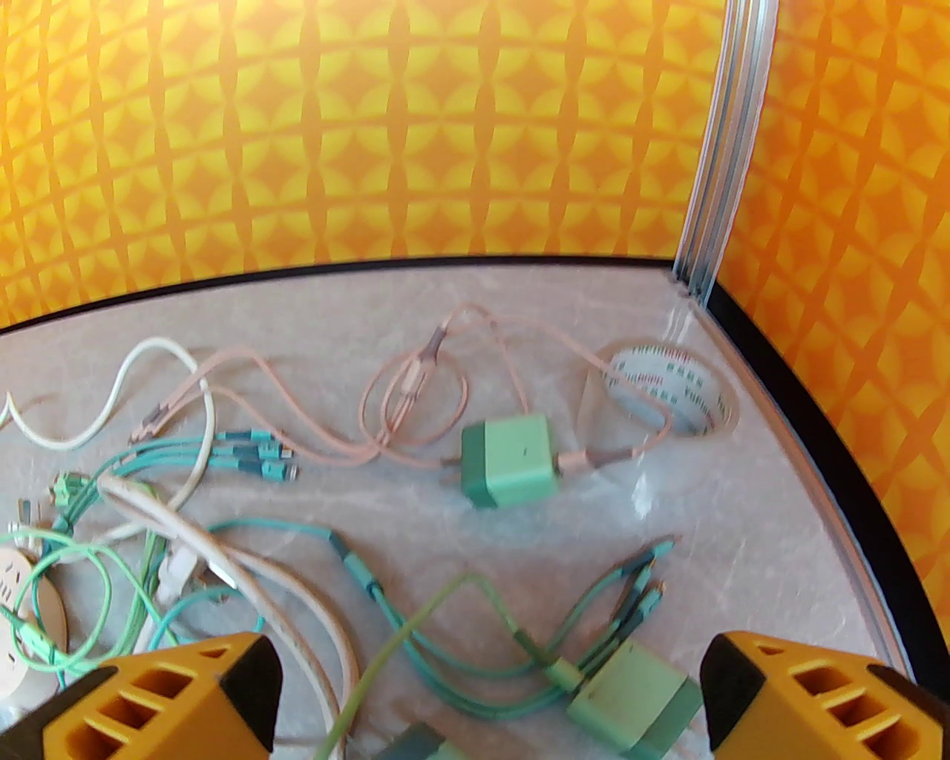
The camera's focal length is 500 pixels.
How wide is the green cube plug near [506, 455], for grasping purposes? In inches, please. 1.8 inches.
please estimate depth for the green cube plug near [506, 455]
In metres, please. 0.241 metres.
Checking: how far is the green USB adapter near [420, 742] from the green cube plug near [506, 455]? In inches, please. 5.5 inches.
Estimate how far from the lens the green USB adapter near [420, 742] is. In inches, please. 5.8 inches.
